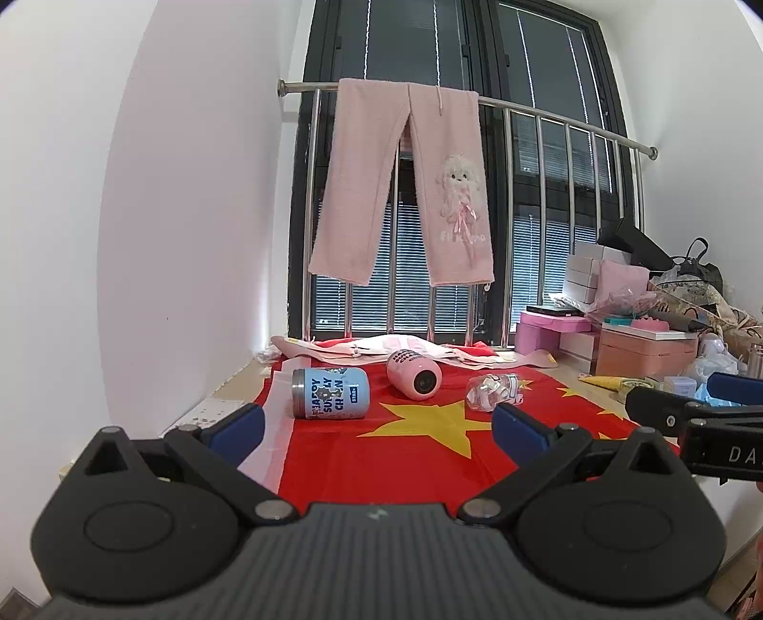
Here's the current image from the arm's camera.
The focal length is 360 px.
Does this frame include the pink trousers? (yes/no)
Answer: yes
Point to the red flag cloth, then give the depth in m.
Answer: (406, 458), 0.409 m
Locate a pink cup and estimate the distance from the camera (m).
Answer: (413, 380), 0.607 m
